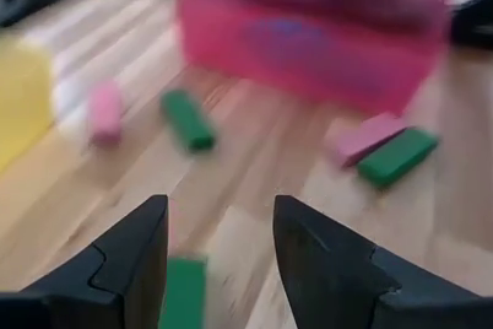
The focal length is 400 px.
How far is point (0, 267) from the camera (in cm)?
26.3
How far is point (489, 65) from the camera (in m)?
0.440
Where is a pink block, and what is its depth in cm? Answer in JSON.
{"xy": [356, 143], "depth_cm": 32.8}
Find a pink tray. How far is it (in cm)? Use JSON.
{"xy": [255, 37], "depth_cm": 37.8}
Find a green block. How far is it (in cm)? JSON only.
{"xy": [405, 150], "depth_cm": 31.8}
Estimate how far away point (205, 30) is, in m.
0.402
